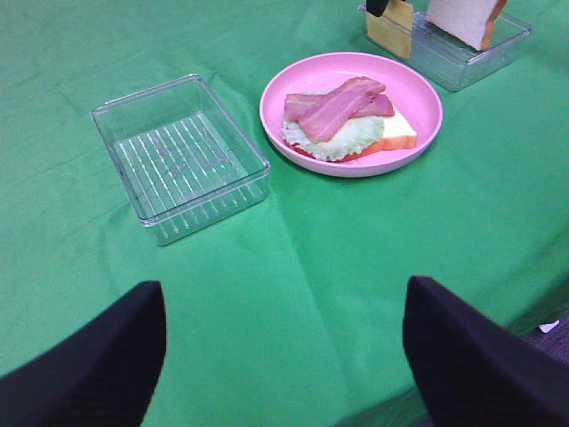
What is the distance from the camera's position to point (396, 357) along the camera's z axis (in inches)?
13.89

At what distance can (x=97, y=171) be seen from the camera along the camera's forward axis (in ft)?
1.636

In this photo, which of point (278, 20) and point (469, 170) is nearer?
point (469, 170)

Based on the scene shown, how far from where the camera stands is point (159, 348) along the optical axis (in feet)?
0.372

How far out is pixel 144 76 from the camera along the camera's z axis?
617mm

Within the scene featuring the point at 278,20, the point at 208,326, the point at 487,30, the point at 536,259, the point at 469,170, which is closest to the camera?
the point at 208,326

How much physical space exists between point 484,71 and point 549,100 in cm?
8.5

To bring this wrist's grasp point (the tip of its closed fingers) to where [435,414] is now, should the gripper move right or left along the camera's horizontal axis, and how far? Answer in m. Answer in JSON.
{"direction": "right", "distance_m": 0.035}

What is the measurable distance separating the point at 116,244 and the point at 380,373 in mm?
269

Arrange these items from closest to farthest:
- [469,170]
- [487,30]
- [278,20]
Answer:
[469,170]
[487,30]
[278,20]

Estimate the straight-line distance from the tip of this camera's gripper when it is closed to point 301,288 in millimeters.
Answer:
279

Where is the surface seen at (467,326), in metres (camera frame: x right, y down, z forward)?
(0.037, 0.027, 0.089)

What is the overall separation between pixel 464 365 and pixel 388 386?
0.281 m

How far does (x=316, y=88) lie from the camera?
0.569 m

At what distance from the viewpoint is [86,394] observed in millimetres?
75

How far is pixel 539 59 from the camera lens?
0.610 m

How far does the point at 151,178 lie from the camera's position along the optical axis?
48.8cm

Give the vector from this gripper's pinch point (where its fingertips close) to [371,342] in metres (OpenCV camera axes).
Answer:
(0.073, 0.089, 0.240)

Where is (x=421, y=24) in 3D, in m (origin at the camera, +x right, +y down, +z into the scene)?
(0.214, -0.261, 0.679)

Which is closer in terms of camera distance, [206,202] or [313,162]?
[206,202]

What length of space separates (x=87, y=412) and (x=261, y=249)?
0.348 meters

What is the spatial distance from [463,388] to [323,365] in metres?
0.280

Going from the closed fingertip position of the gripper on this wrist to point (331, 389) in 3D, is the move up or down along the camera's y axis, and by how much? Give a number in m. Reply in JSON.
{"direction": "down", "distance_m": 0.118}

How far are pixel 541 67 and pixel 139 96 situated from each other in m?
0.527

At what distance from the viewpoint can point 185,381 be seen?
0.345 metres

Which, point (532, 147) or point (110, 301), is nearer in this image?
point (110, 301)

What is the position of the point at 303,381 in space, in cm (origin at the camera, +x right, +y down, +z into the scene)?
(1.6, 14.5, 34.3)
